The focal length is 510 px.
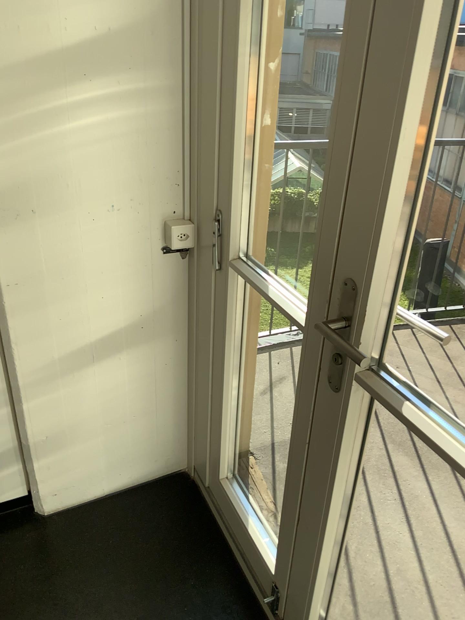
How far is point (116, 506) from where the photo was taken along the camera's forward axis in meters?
1.80

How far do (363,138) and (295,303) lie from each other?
474 millimetres

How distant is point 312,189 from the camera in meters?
1.65

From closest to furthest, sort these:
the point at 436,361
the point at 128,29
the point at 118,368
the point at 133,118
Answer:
1. the point at 128,29
2. the point at 133,118
3. the point at 118,368
4. the point at 436,361

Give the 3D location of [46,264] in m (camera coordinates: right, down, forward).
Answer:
(-0.50, -0.12, 1.38)

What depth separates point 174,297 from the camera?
1.61m

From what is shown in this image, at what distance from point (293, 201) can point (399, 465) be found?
1.12m

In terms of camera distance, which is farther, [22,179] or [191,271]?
[191,271]

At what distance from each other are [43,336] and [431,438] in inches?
43.0

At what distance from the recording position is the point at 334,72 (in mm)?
1482

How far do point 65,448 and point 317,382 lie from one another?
1012mm

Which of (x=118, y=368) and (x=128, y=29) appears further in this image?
(x=118, y=368)

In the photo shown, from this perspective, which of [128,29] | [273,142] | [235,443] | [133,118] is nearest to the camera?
[128,29]

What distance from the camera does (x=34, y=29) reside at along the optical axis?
1.14 metres

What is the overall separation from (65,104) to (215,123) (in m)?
0.36

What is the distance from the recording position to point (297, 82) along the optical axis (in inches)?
57.9

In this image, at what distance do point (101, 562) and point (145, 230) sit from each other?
1.04 meters

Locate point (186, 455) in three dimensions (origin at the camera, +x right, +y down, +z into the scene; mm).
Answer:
(-174, 545, 1907)

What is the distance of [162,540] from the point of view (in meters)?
1.69

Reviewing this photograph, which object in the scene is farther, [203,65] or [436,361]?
[436,361]

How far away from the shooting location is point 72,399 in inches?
63.3

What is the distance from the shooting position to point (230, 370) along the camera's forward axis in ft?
4.97

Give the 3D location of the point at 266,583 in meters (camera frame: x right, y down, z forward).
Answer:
(0.09, 0.78, 1.46)
